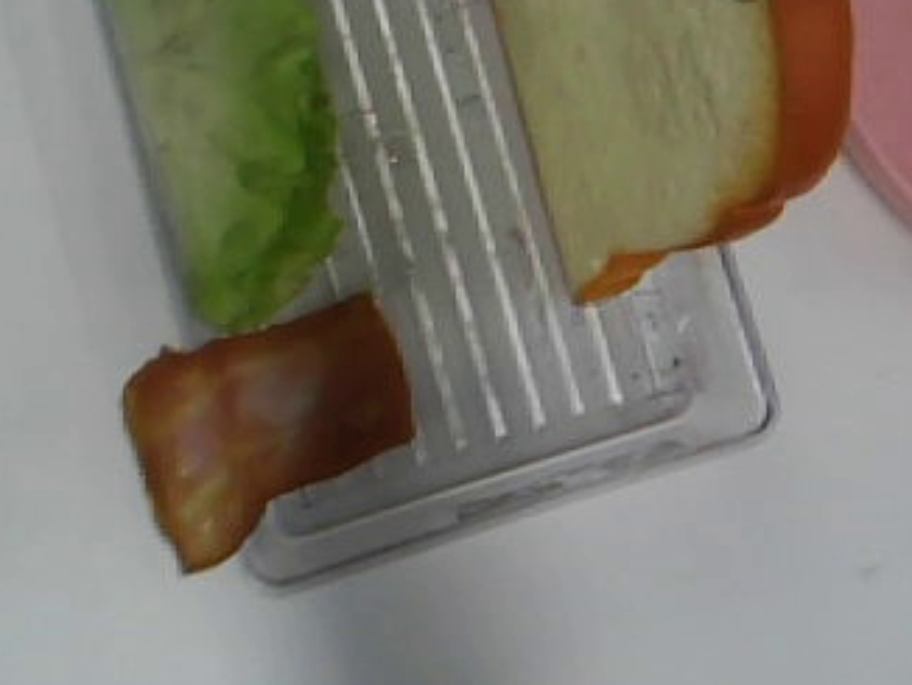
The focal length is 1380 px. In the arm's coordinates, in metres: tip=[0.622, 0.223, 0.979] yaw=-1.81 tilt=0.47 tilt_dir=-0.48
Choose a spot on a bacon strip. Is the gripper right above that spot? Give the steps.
Bacon strip: at (239, 420)
Going straight down, the gripper lands at: (338, 461)
Error right in the picture ≈ -0.025 m
Error up in the picture ≈ 0.011 m
Picture right, in the arm's axes = (cos(yaw), sin(yaw)) = (cos(-1.81), sin(-1.81)) = (-0.237, -0.972)
Picture up, in the arm's axes = (-sin(yaw), cos(yaw)) = (0.972, -0.237)
Move = error right * picture right + error up * picture up = -0.025 * (-0.237, -0.972) + 0.011 * (0.972, -0.237) = (0.017, 0.022) m
Target = tip + move = (0.622, 0.223) + (0.017, 0.022) = (0.639, 0.245) m
Length of the move = sqrt(0.017^2 + 0.022^2) = 0.028 m
Lined up (within 0.02 m)? 0.028 >= 0.02, so no
